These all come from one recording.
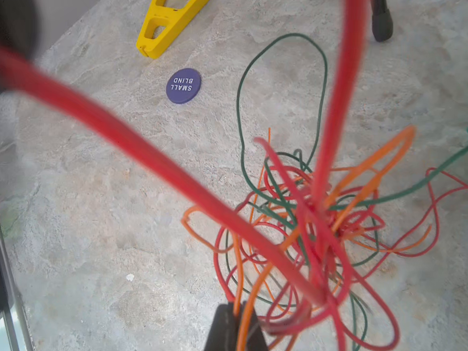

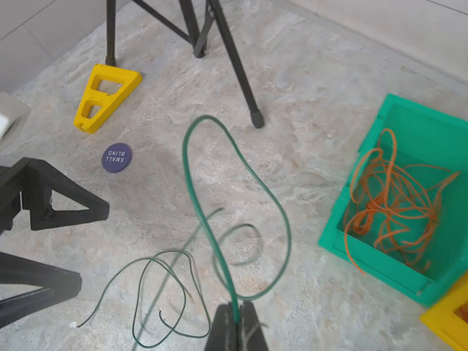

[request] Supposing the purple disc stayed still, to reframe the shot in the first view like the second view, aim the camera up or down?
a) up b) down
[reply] a) up
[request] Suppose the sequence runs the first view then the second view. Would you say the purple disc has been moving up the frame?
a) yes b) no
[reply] b) no
